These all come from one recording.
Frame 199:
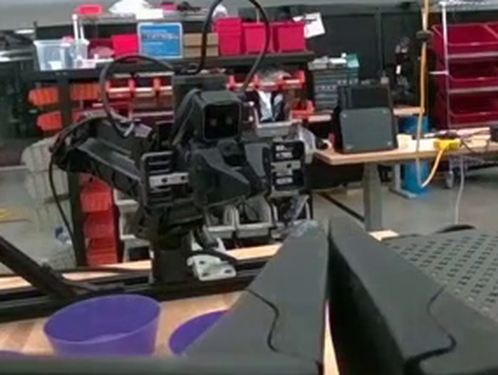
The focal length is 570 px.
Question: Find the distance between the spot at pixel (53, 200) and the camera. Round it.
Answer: ~10ft

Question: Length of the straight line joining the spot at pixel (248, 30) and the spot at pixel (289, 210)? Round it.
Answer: ~3ft

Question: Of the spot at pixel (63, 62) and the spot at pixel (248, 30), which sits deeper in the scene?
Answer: the spot at pixel (63, 62)

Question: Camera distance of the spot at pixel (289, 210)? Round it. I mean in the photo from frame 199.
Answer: ~8ft

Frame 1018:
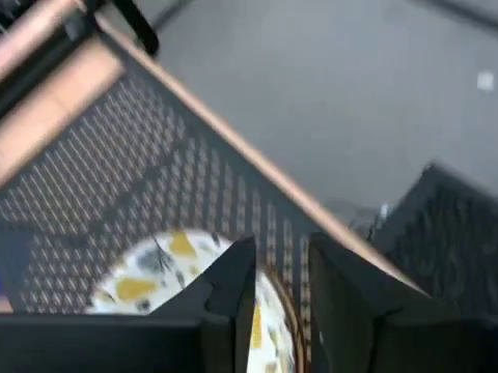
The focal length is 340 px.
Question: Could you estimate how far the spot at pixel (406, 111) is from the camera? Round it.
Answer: ~4ft

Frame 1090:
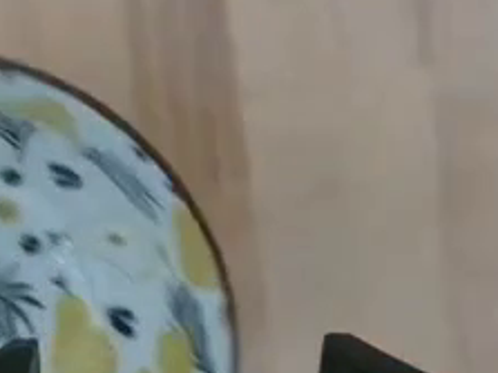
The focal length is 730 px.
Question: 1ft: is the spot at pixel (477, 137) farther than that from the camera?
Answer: no

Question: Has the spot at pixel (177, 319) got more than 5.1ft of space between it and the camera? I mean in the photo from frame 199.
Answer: no

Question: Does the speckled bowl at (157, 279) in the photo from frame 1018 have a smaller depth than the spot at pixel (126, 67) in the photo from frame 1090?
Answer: no

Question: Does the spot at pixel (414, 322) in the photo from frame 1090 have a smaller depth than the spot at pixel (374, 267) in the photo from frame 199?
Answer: no

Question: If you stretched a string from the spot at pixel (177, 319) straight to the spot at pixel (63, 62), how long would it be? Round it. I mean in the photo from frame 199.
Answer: ~8ft

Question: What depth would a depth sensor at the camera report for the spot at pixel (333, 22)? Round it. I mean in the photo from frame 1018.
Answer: ~5ft

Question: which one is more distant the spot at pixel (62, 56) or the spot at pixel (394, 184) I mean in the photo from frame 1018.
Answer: the spot at pixel (394, 184)

